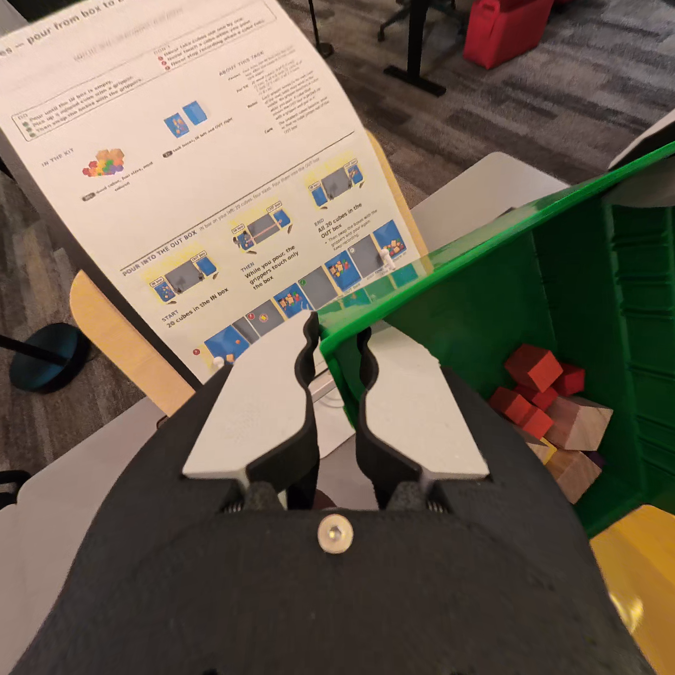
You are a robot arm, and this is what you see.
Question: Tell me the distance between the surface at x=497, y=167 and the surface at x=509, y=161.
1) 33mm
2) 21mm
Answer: 1

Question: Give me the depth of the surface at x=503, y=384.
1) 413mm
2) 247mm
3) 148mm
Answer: 2

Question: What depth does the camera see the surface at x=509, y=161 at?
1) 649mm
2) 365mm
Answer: 1

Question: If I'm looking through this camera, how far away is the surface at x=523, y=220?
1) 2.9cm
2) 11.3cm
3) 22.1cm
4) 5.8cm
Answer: 2

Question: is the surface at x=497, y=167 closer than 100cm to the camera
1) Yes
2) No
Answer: 1

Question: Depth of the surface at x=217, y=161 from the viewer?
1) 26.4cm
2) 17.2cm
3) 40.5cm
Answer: 1

